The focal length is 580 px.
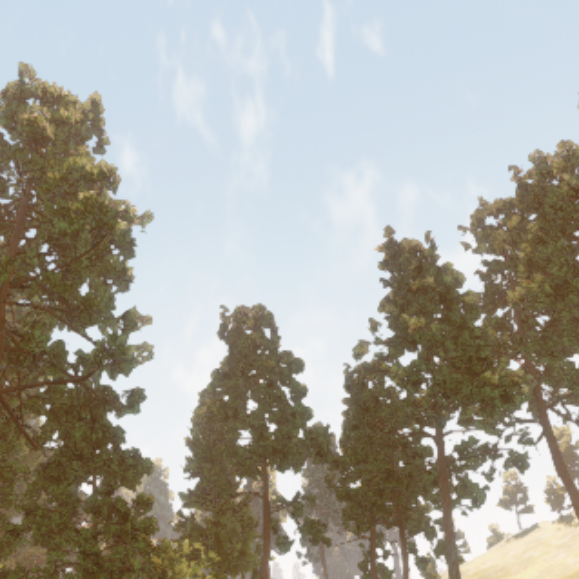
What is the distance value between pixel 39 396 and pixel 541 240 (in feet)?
122

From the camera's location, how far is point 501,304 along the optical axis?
171ft

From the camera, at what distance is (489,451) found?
120 ft

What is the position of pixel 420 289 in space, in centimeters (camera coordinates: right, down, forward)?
(871, 35, 4007)

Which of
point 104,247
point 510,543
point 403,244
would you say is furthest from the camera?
point 510,543

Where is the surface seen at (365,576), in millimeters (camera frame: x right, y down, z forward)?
(6415, 24414, 46326)

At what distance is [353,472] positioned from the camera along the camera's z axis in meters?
44.9

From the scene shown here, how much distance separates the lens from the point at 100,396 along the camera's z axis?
38.8 m

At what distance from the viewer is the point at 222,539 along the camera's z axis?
162ft

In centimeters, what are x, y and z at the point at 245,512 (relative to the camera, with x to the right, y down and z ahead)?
(-434, 2215, 5424)

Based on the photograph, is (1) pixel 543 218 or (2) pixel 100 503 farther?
(1) pixel 543 218

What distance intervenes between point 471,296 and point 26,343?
30218 mm

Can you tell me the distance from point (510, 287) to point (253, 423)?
23.7 meters

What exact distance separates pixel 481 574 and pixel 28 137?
207 ft

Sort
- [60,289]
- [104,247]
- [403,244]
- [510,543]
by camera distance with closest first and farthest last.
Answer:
1. [60,289]
2. [104,247]
3. [403,244]
4. [510,543]

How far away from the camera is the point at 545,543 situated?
6322 centimetres

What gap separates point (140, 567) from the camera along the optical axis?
31.1 metres

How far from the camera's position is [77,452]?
34.4 metres

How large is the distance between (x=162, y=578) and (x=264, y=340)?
789 inches

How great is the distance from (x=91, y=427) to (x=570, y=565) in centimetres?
4495

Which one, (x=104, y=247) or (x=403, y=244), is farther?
(x=403, y=244)

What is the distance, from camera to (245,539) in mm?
50796

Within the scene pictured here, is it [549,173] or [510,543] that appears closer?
[549,173]
